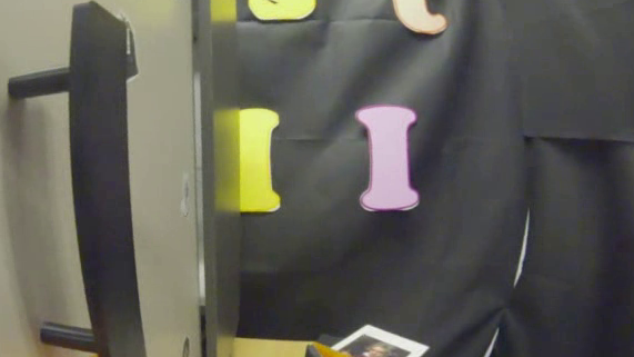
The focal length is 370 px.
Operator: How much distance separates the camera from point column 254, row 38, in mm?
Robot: 847 millimetres
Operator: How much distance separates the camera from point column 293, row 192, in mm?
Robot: 852 millimetres
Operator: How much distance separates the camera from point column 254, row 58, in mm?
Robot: 851 millimetres
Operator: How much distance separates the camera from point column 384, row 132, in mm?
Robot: 847 millimetres
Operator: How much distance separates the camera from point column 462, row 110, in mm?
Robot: 841 millimetres
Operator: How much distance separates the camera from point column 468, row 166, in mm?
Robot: 848 millimetres
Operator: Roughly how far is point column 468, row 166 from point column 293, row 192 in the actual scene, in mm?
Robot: 453 millimetres
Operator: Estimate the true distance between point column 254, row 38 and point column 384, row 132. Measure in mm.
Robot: 418 millimetres
